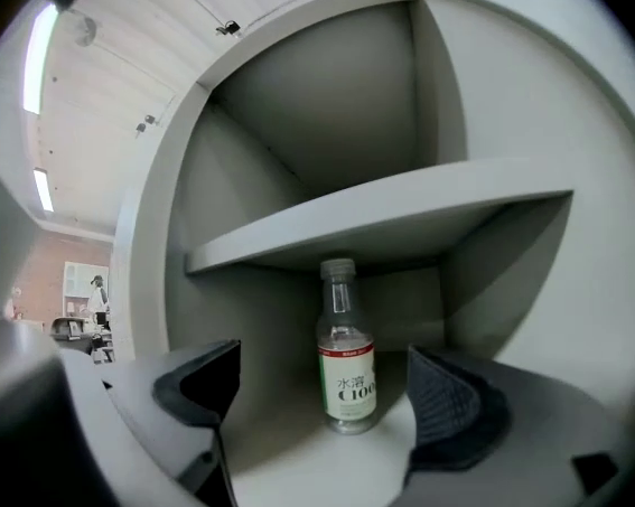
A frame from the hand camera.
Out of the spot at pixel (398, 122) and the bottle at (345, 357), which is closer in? Going with the bottle at (345, 357).
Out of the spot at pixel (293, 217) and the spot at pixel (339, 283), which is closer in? Going with the spot at pixel (293, 217).
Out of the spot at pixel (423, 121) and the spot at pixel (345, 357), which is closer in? Going with the spot at pixel (345, 357).
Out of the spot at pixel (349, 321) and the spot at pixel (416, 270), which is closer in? Going with the spot at pixel (349, 321).
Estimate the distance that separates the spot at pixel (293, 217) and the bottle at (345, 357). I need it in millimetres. They're about 141mm apart.
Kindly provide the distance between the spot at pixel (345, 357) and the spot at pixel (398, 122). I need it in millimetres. Approximately 382mm.
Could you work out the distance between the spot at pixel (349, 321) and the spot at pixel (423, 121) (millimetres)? Around 330mm, point to point.
